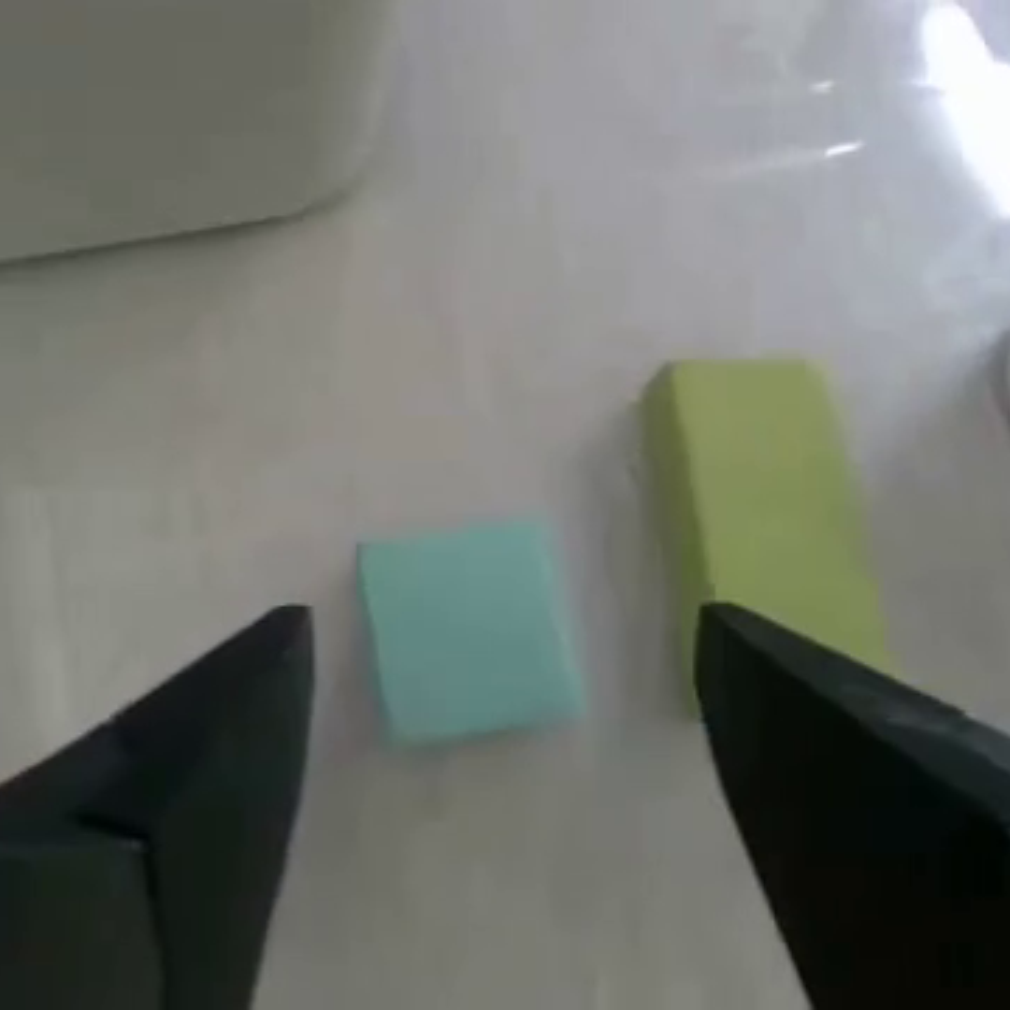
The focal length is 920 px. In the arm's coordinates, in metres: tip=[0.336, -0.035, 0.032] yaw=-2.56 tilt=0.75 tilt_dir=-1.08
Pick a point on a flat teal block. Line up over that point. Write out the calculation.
Flat teal block: pixel (467, 629)
Going straight down, the gripper lands at: (483, 705)
Gap right in the picture ≈ -0.003 m
Gap up in the picture ≈ 0.012 m
Picture right, in the arm's axes = (cos(yaw), sin(yaw)) = (cos(-2.56), sin(-2.56)) = (-0.836, -0.549)
Picture up, in the arm's axes = (-sin(yaw), cos(yaw)) = (0.549, -0.836)
Move = gap right × picture right + gap up × picture up = -0.003 × (-0.836, -0.549) + 0.012 × (0.549, -0.836) = (0.009, -0.008) m
New position = tip + move = (0.336, -0.035) + (0.009, -0.008) = (0.345, -0.043) m
Distance to move = √(0.009² + (-0.008)²) = 0.012 m
Already lined up (within 0.02 m)? 0.012 < 0.02, so yes
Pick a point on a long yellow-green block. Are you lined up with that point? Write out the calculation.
Long yellow-green block: pixel (767, 512)
Going straight down, the gripper lands at: (483, 705)
Gap right in the picture ≈ 0.047 m
Gap up in the picture ≈ 0.032 m
Picture right, in the arm's axes = (cos(yaw), sin(yaw)) = (cos(-2.56), sin(-2.56)) = (-0.836, -0.549)
Picture up, in the arm's axes = (-sin(yaw), cos(yaw)) = (0.549, -0.836)
Move = gap right × picture right + gap up × picture up = 0.047 × (-0.836, -0.549) + 0.032 × (0.549, -0.836) = (-0.022, -0.053) m
New position = tip + move = (0.336, -0.035) + (-0.022, -0.053) = (0.314, -0.088) m
Distance to move = √((-0.022)² + (-0.053)²) = 0.057 m
Lined up (within 0.02 m)? 0.057 ≥ 0.02, so no
